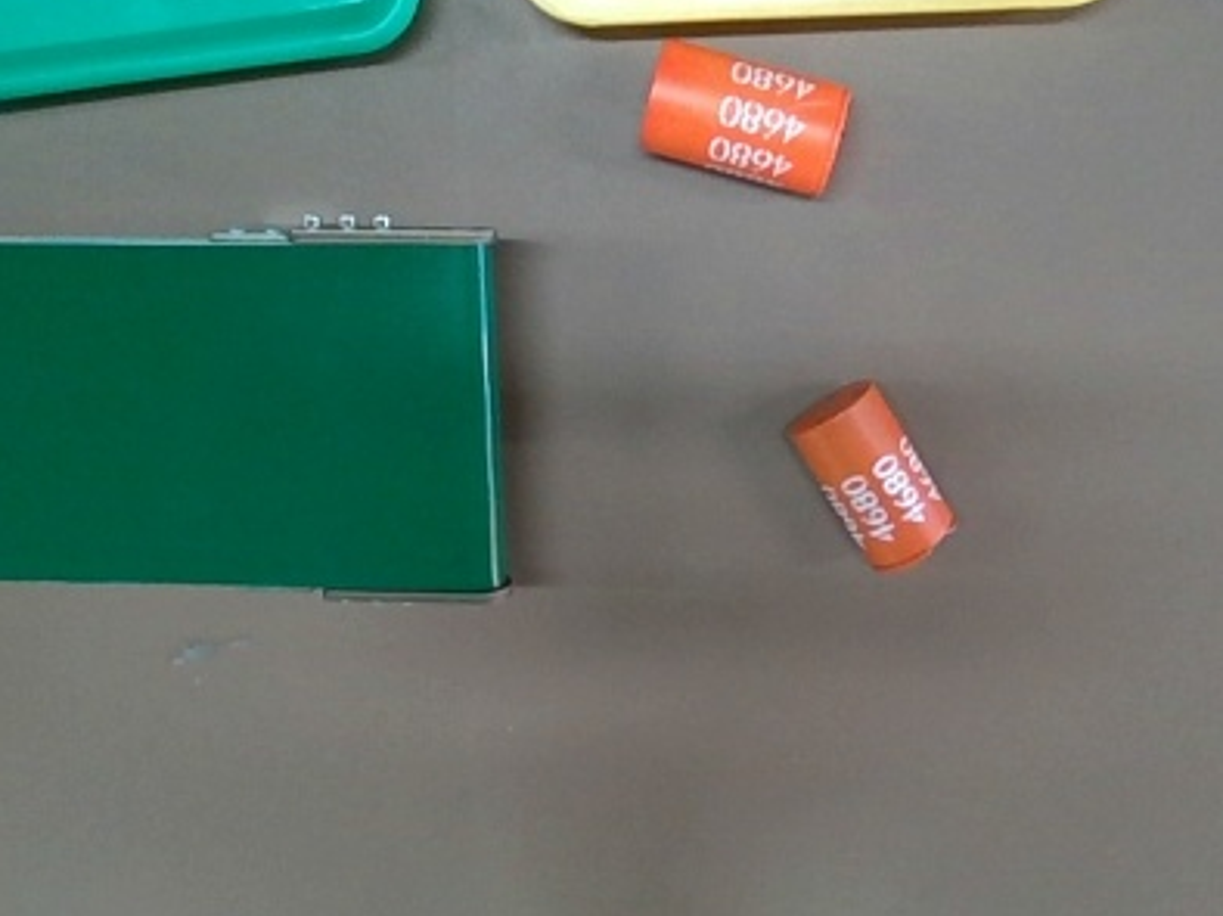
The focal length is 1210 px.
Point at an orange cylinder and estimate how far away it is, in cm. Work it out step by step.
Pixel: (848, 439)
Edge pixels: (827, 399), (921, 560)
Size in pixels = sqrt((921 - 827)^2 + (560 - 399)^2) = 186 px
True size: about 8.5 cm
Depth = focal length * true size / size in pixels = 1210 * 8.5 / 186 = 55.3 cm
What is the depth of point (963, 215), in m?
0.542
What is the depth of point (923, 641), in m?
0.613
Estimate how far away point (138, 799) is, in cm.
65.8
